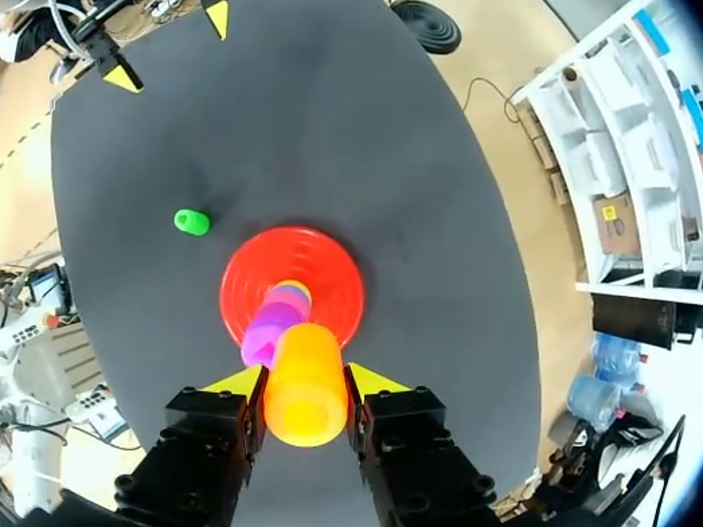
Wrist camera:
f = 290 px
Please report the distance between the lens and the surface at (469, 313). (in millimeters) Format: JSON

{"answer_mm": 366}

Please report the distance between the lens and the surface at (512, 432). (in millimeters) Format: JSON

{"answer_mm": 383}

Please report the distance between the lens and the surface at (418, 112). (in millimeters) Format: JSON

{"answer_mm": 355}

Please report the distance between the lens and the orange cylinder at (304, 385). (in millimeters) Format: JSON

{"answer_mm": 87}

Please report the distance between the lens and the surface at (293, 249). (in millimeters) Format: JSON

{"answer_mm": 314}

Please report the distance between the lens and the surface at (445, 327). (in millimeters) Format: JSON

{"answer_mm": 362}

